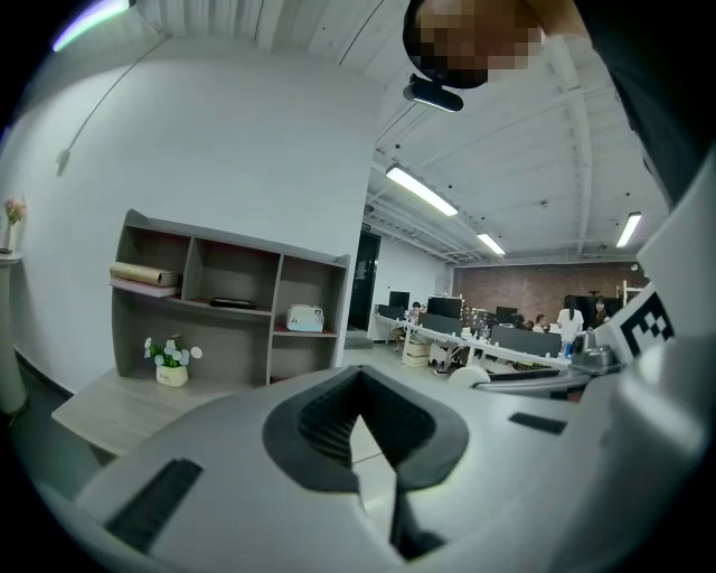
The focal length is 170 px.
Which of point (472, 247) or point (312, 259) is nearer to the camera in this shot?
point (312, 259)

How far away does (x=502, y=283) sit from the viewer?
12.806 feet

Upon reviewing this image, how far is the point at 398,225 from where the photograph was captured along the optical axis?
142.56 inches

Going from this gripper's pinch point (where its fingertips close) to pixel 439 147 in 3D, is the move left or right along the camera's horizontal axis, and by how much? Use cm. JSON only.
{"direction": "right", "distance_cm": 87.1}

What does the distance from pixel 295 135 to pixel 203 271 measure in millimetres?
724

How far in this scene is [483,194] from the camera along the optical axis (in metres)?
1.99

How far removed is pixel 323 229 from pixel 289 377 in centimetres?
66.7

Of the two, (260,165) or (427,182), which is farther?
(427,182)

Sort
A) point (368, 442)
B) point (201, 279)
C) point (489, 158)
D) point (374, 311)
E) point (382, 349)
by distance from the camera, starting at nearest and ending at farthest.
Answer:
point (368, 442), point (201, 279), point (489, 158), point (382, 349), point (374, 311)

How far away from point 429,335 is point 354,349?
5.024 feet

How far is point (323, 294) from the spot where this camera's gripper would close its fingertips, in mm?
634

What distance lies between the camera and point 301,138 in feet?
2.05

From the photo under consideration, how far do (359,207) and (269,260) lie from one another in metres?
0.50

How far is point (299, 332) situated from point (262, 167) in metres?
0.69

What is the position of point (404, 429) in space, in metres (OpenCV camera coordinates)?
(0.020, 0.064, 0.061)

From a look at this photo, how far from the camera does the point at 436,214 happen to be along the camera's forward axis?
2846 millimetres

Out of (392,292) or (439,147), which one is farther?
(392,292)

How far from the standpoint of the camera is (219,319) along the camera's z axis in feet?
1.73

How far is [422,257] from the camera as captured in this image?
4.65 meters

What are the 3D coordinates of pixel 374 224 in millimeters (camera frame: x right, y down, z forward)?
(313, -1305, 3369)

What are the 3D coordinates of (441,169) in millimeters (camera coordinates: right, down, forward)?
(1058, -1516, 1785)

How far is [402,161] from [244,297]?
2.25 metres

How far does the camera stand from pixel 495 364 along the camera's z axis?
2891 millimetres

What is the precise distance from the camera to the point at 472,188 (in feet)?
6.44

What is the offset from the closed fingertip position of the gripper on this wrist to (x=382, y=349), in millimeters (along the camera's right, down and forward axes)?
(485, 1302, 3373)

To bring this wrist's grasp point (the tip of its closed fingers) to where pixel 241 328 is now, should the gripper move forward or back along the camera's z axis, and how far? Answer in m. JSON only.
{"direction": "forward", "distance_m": 0.456}

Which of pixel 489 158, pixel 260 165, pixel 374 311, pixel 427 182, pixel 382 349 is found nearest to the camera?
pixel 260 165
